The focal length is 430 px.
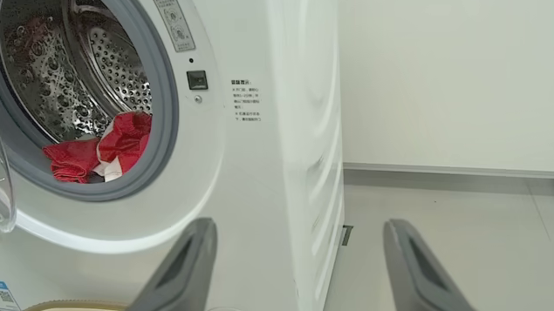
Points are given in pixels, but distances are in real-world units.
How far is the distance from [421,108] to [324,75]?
1.424ft

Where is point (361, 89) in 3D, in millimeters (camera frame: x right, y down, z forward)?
(200, -157, 1045)

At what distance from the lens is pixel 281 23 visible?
44.2 cm

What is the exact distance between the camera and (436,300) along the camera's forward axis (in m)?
0.083

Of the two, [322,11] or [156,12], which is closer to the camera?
[156,12]

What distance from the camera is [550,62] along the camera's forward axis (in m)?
0.904

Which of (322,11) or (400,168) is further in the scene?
(400,168)

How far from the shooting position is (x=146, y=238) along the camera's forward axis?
599 mm

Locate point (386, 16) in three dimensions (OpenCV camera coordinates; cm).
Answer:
(23.5, -29.9, 95.8)

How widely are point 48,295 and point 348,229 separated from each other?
62.0 centimetres

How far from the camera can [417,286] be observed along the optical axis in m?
0.087

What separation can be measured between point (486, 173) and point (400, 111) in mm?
264

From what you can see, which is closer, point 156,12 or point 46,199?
point 156,12

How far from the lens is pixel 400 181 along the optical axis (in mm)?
1177

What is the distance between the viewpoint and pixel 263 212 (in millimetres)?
516

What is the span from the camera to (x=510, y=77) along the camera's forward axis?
939mm

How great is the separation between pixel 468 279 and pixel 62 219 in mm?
716

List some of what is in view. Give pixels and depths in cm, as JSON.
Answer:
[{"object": "perforated steel drum", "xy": [108, 70], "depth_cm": 83.2}]
